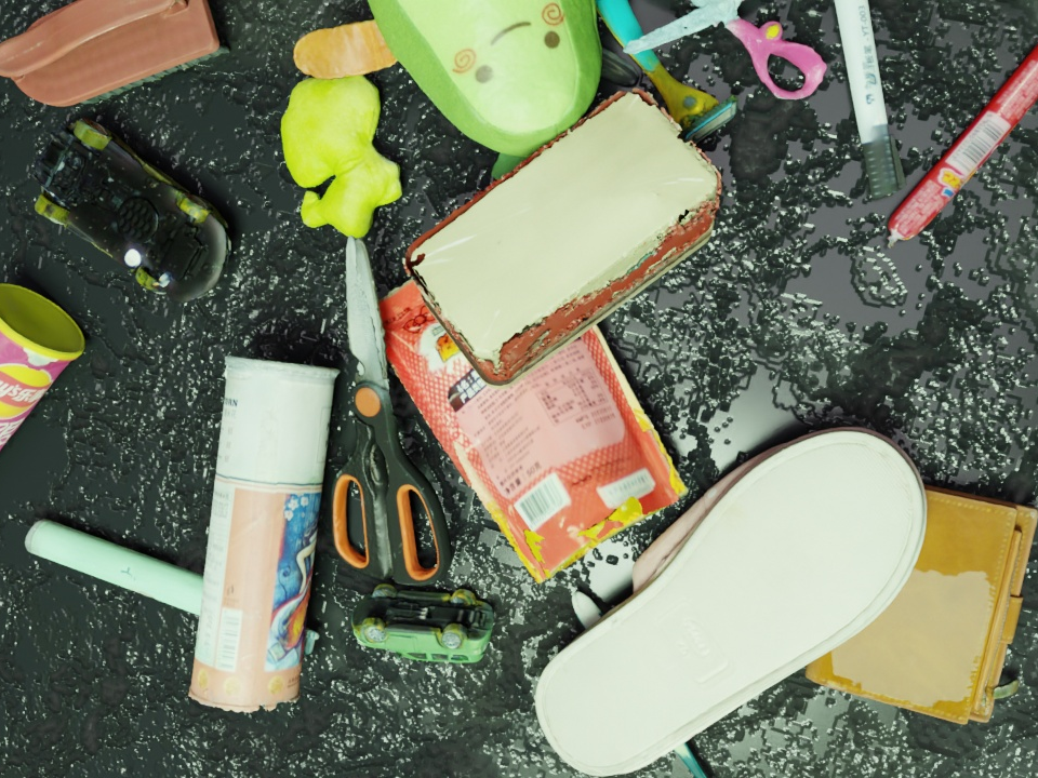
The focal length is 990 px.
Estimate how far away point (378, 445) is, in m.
0.61
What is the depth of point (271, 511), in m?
0.60
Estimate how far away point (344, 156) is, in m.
0.62
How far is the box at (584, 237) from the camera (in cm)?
55.4
